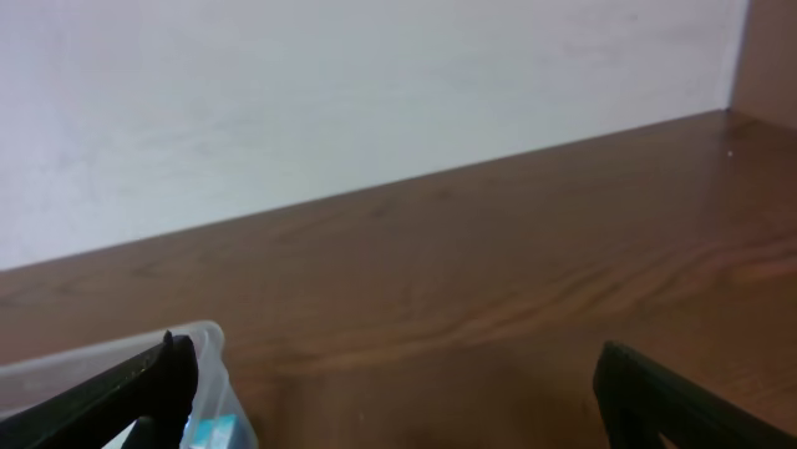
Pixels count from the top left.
Left of the end effector or right of it, where's the container at (40, 378)?
Answer:
Left.
For the container at (40, 378), give the up-or-down offset from the gripper's boresight in the wrist image.
Answer:
Down by 138 mm.
Report the distance the container at (40, 378) lies ahead of the fingertips along the gripper's heading.
Answer:
130 mm.
